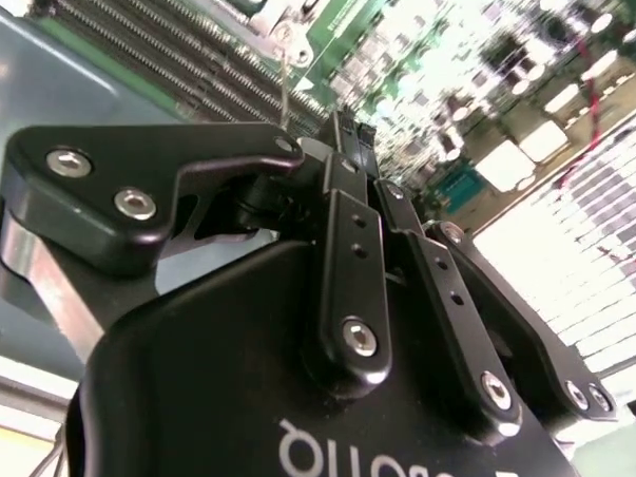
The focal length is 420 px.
straight-line distance the surface at (450, 2) to the black links at pixel (344, 269) (millimeters): 151
viewer distance to the black links at pixel (344, 269) (millimeters): 84
viewer distance to the surface at (75, 262) (millimeters): 72
range to the surface at (600, 173) (millimeters): 172
depth order the surface at (102, 235) vs the surface at (450, 2) - farther: surface at (450, 2)
the surface at (632, 293) distance from lens (millimeters): 140
